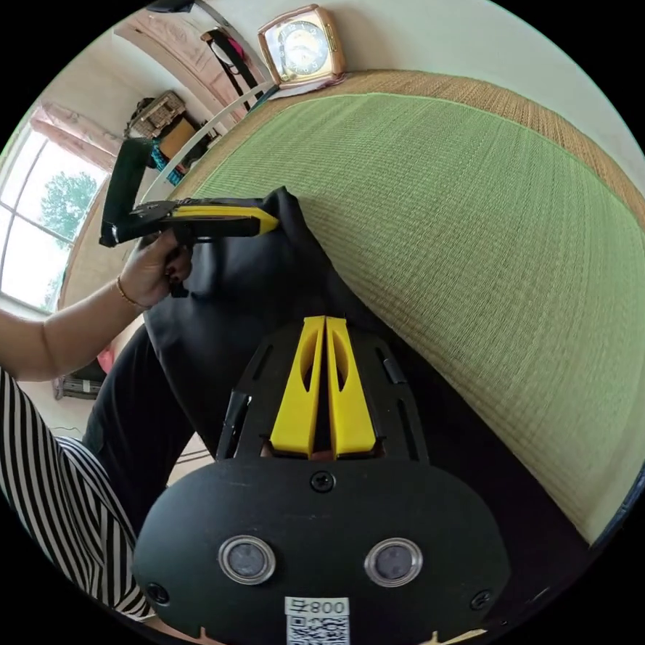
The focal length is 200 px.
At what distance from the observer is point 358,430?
2.49 inches

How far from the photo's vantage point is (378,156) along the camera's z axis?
22.7cm

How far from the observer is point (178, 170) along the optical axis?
1.375 metres

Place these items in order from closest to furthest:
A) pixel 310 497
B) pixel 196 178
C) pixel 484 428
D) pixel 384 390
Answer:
pixel 310 497
pixel 384 390
pixel 484 428
pixel 196 178

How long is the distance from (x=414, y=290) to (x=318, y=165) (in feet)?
0.835

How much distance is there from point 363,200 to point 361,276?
0.104 m

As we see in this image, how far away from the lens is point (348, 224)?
0.218 metres

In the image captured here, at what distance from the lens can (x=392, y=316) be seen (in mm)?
176

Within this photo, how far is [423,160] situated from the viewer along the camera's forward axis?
0.199m

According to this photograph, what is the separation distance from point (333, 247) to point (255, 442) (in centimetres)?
20.4

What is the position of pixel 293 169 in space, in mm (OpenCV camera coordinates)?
(-50, -260, 290)

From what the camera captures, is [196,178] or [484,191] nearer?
[484,191]

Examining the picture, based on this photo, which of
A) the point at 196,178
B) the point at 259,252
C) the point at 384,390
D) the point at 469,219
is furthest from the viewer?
the point at 196,178

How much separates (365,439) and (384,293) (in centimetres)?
14.6

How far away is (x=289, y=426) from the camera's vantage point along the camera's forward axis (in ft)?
0.209

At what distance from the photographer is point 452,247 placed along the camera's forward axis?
16.6 cm

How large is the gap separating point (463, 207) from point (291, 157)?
309mm

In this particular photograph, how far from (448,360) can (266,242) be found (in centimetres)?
23.5

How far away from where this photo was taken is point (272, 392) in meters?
0.075

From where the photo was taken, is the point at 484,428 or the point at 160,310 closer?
the point at 484,428

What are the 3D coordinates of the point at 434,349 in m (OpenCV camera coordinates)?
(0.094, 0.022, 0.154)

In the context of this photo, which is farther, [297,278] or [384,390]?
[297,278]

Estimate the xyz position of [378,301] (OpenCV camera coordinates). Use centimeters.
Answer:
(5.2, -2.0, 18.5)
